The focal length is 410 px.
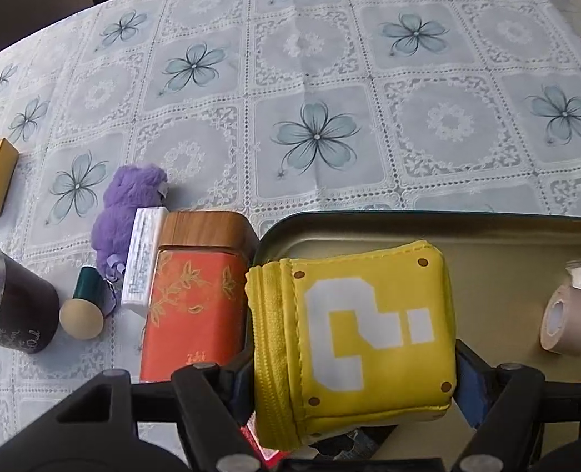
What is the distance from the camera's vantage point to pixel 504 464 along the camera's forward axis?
2.13 inches

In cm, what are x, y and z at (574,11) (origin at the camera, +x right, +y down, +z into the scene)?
(129.2, -110.6, 141.7)

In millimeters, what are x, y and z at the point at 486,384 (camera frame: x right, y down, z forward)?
(51, 40, 96)

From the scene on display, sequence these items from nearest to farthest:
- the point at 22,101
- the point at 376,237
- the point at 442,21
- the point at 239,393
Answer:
the point at 239,393 < the point at 376,237 < the point at 442,21 < the point at 22,101

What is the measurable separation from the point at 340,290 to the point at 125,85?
43.2 cm

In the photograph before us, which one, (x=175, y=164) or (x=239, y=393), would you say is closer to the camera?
(x=239, y=393)

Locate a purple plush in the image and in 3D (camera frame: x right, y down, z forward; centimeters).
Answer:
[130, 209], at (-13.2, -2.2, 32.2)

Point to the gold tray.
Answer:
[496,236]

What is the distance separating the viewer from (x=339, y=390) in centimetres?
11.4

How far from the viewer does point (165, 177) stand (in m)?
0.347

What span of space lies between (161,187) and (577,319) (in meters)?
0.334

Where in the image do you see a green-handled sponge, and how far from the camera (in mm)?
(83, 309), 301 mm

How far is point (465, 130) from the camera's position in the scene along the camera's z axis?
346 mm

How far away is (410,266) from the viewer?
0.129 meters

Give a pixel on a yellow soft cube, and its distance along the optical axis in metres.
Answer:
[352,320], 0.122 metres

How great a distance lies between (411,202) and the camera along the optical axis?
0.324 meters

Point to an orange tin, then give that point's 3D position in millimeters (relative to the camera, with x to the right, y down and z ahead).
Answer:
(196, 303), at (-59, 41, 251)

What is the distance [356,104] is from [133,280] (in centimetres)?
25.1

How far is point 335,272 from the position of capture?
0.425 feet

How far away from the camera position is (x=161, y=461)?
0.198ft

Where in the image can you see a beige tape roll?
(569, 320)

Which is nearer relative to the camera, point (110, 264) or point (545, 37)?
point (110, 264)

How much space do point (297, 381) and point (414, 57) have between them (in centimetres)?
38.1
